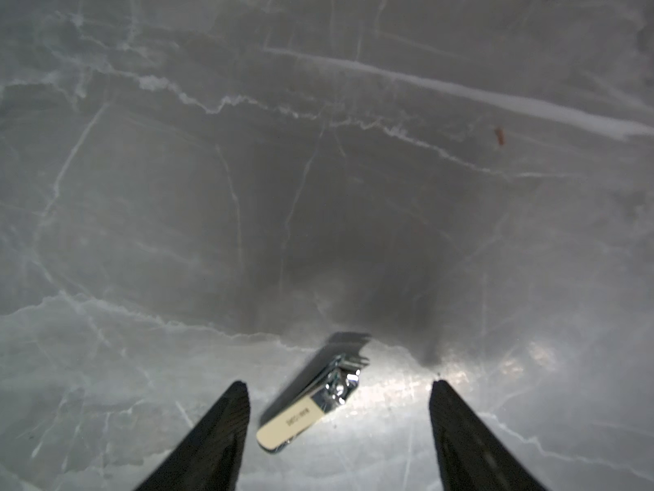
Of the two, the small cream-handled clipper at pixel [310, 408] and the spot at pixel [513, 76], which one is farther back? The small cream-handled clipper at pixel [310, 408].
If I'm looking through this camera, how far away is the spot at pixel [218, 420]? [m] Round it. 0.09 meters.
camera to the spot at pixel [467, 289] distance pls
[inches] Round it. 4 inches.
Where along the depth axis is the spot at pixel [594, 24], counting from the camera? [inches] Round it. 3 inches.
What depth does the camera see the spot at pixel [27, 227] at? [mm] 117 millimeters.
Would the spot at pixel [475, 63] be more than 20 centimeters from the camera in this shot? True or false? False.
